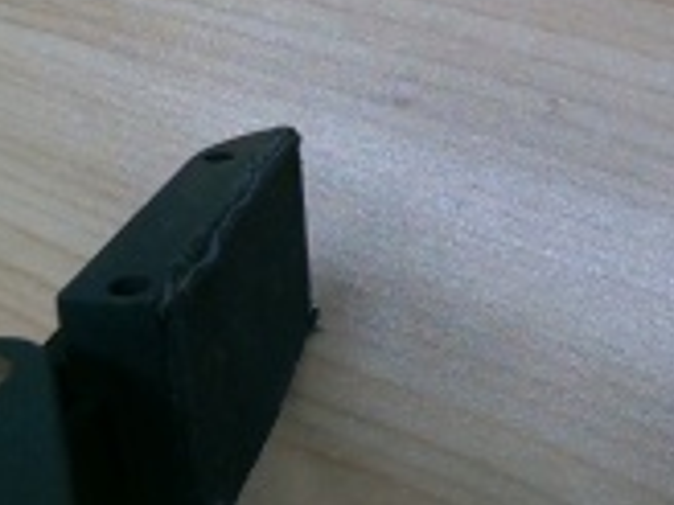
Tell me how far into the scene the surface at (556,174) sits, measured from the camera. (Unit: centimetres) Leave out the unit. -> 11.1
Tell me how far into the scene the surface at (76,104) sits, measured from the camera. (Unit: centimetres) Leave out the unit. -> 12.8
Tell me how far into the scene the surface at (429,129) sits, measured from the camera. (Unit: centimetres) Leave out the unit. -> 11.7
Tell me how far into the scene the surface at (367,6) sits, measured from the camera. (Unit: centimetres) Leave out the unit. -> 12.7
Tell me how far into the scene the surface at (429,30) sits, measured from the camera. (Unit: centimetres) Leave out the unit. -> 12.3
